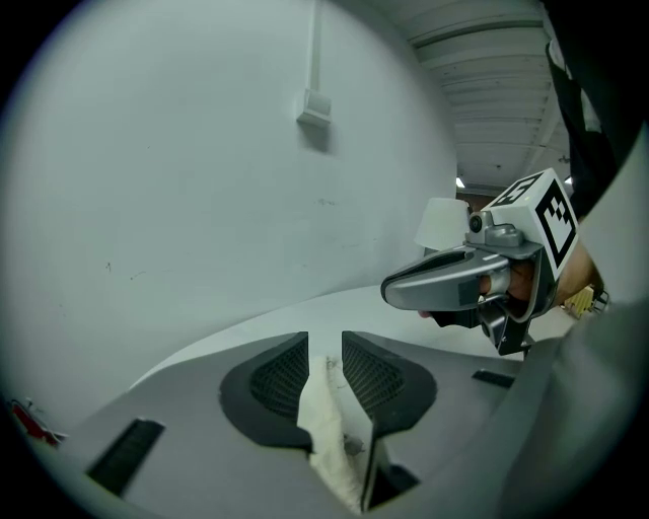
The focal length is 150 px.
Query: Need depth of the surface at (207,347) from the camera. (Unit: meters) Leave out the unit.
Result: 0.273
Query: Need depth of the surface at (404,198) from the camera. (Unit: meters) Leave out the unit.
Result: 0.694
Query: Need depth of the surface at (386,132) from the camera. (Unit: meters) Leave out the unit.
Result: 0.513
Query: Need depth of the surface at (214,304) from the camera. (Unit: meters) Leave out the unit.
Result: 0.325
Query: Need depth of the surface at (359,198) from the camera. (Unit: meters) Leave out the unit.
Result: 0.518
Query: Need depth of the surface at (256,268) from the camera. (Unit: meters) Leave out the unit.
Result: 0.372
